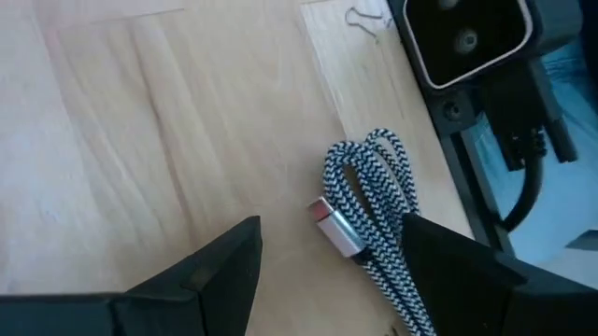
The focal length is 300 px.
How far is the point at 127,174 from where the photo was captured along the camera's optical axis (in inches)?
3.88

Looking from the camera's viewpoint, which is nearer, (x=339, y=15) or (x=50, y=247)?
(x=50, y=247)

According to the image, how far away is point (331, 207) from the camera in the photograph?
10.8 cm

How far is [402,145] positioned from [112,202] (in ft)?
0.36

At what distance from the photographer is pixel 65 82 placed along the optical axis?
98 millimetres

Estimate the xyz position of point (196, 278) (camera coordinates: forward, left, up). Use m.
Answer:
(0.063, 0.022, -0.023)

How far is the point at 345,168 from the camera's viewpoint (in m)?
0.12

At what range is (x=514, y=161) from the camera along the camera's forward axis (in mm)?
119

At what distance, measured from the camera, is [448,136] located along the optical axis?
0.14 m

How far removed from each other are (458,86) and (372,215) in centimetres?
6.2

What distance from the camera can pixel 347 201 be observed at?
10.9cm

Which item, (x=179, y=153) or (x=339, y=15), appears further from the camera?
(x=339, y=15)

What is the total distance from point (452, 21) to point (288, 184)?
8.6cm

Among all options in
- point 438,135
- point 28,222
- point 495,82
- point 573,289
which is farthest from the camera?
point 438,135

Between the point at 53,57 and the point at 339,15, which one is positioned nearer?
the point at 53,57

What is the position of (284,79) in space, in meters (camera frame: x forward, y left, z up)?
(0.118, 0.007, 0.036)

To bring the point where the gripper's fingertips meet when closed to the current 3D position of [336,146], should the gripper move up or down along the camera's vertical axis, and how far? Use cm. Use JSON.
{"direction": "up", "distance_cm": 2.8}

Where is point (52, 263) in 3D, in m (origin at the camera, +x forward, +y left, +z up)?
(0.090, 0.075, -0.028)

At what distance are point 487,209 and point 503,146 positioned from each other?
0.03 metres

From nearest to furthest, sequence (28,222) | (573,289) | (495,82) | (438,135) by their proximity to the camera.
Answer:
(573,289)
(28,222)
(495,82)
(438,135)

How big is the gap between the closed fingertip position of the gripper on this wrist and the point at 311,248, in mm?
12

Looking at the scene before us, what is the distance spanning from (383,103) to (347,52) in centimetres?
2.7

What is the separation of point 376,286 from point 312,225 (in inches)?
1.38

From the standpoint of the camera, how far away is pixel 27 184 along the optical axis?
91 mm

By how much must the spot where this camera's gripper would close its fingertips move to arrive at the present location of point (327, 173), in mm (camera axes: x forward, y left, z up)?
(0, 1, 18)

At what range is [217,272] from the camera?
6.7 centimetres

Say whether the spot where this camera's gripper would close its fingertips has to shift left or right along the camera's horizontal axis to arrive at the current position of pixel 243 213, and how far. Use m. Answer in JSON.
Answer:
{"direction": "left", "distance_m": 0.031}
